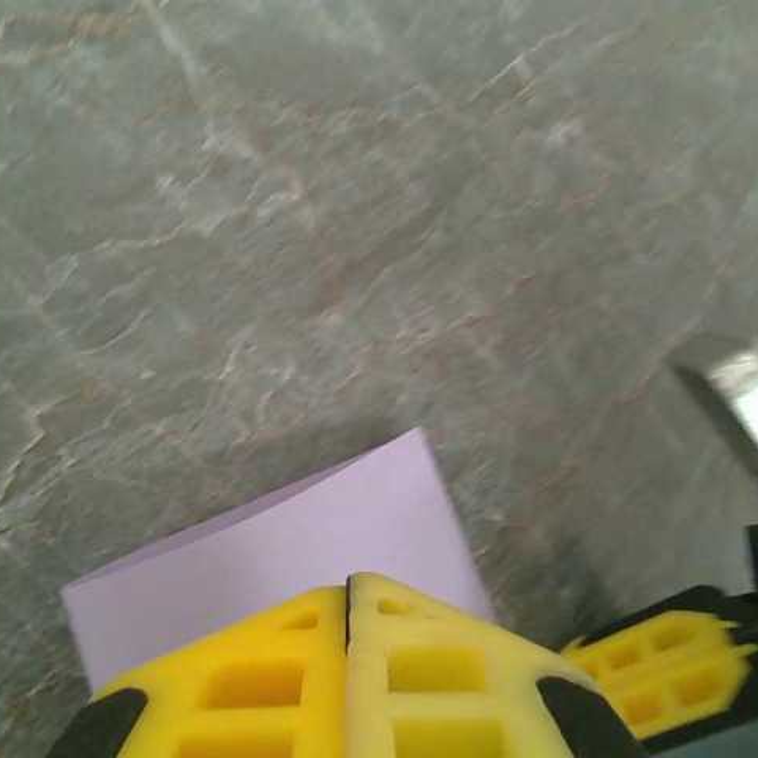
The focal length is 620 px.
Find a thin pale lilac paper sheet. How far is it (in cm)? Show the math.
Position in the image: (378, 514)
Edge pixels: (85, 669), (457, 523)
Span in the image = √((457 - 85)² + (669 - 523)²) = 400 px
Real span ≈ 9.3 cm
Distance from the camera = focal length · real span / span in the image = 620 · 9.3 / 400 = 14.4 cm
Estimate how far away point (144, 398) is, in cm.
13.5
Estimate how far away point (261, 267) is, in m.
0.16
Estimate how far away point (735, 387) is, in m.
0.12
